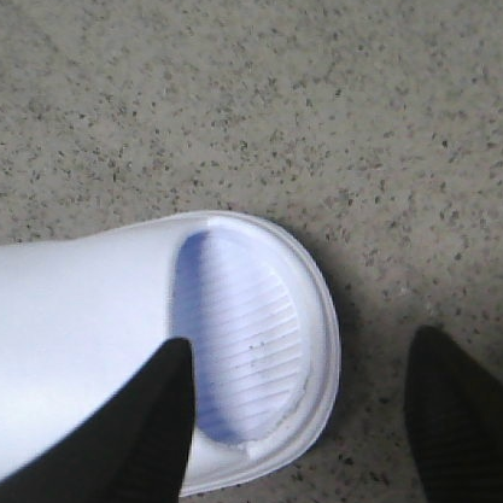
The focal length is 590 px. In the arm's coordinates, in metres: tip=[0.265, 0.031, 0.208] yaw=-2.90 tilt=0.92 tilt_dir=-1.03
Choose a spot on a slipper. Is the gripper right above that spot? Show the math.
Slipper: pixel (37, 329)
Where the gripper would land: (403, 435)
Gap right in the image ≈ -0.101 m
Gap up in the image ≈ 0.033 m
Image right, in the arm's axes = (cos(yaw), sin(yaw)) = (cos(-2.90), sin(-2.90)) = (-0.971, -0.239)
Image up, in the arm's axes = (-sin(yaw), cos(yaw)) = (0.239, -0.971)
Move = gap right × image right + gap up × image up = -0.101 × (-0.971, -0.239) + 0.033 × (0.239, -0.971) = (0.106, -0.008) m
Target = tip + move = (0.265, 0.031) + (0.106, -0.008) = (0.371, 0.023) m
Length of the move = √(0.106² + (-0.008)²) = 0.106 m
Lined up (within 0.02 m)? 0.106 ≥ 0.02, so no
